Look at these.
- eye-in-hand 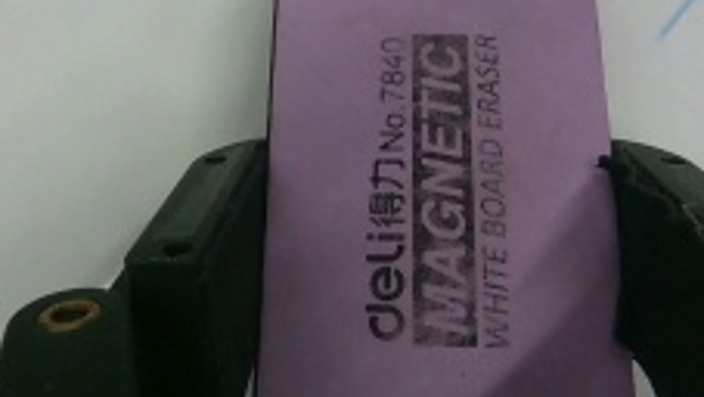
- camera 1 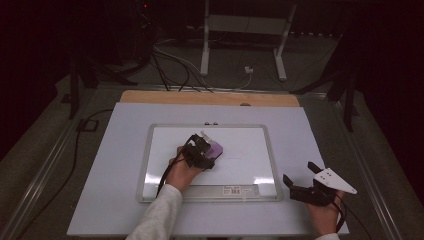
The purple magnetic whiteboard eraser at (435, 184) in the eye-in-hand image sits 8.7 centimeters from the camera.
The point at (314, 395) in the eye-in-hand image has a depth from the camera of 8.0 centimeters.
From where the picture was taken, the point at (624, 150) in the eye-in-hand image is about 8.8 centimeters away.
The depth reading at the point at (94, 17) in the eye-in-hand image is 14.1 centimeters.
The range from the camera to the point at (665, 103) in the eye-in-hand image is 12.6 centimeters.
